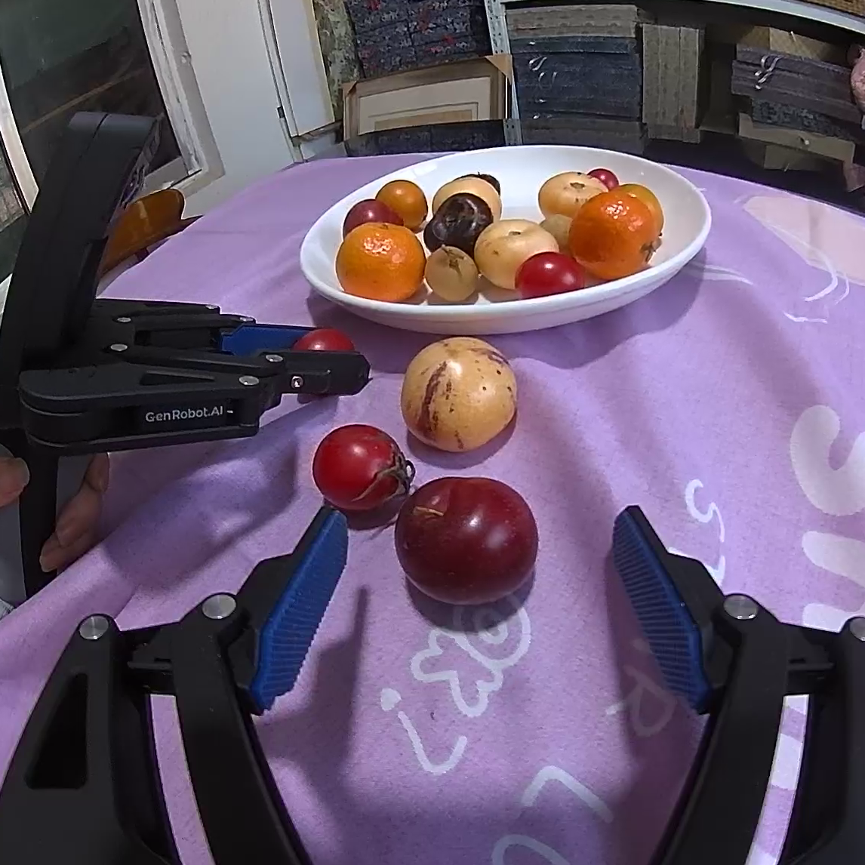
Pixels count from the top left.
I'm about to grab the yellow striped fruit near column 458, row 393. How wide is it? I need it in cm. 4.4 cm
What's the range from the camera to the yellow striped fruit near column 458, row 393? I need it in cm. 16.5 cm
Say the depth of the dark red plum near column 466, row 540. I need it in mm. 116 mm
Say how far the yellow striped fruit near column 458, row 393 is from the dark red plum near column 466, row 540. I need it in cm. 6.3 cm
